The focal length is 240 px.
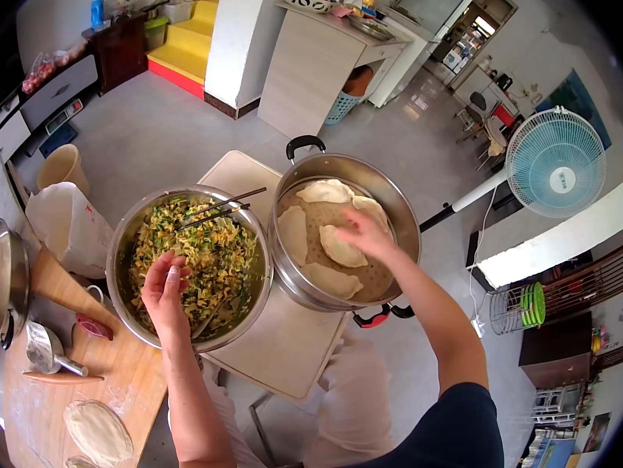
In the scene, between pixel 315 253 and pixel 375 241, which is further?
pixel 315 253

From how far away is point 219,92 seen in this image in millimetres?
1133

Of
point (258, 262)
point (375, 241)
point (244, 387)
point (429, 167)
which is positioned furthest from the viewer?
point (429, 167)

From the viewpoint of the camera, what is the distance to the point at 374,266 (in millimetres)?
544

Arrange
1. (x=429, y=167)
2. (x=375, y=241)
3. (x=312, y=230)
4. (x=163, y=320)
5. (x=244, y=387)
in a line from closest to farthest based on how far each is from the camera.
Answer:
(x=163, y=320) → (x=375, y=241) → (x=312, y=230) → (x=244, y=387) → (x=429, y=167)

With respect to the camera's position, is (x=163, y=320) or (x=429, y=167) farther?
(x=429, y=167)

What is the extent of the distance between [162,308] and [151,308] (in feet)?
0.074

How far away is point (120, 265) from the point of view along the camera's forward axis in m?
0.357

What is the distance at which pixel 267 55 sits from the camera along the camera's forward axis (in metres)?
0.942

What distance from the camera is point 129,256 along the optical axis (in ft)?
1.289

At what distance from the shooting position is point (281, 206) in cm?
54.5

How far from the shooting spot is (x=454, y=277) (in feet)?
4.589

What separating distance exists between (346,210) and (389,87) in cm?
171.8

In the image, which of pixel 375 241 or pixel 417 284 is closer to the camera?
pixel 417 284

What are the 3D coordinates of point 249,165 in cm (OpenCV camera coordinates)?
(-17.4, -19.4, 64.2)

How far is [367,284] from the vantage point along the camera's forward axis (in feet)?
1.723

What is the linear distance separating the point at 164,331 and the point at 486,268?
1.848 m

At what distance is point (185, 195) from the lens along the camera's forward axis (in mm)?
462

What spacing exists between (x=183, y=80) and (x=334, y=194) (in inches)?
56.26

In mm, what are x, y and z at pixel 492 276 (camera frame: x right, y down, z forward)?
(1338, 288, 1368)

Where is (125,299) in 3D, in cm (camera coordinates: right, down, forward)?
(-34.3, 11.8, 33.2)

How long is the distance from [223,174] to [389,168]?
1.323 metres

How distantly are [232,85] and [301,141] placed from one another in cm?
93.7
